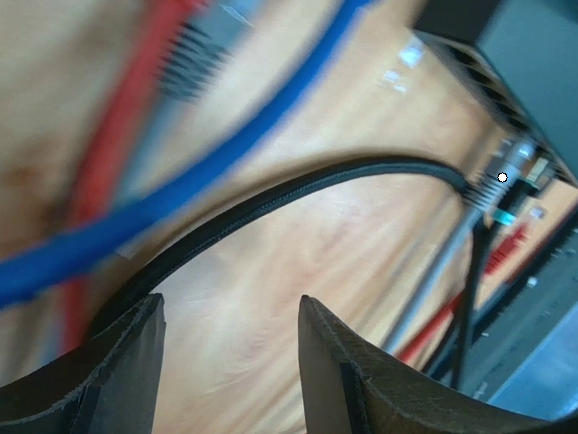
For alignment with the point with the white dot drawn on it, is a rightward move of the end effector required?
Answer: Yes
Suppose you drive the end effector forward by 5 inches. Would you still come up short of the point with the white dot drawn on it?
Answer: No
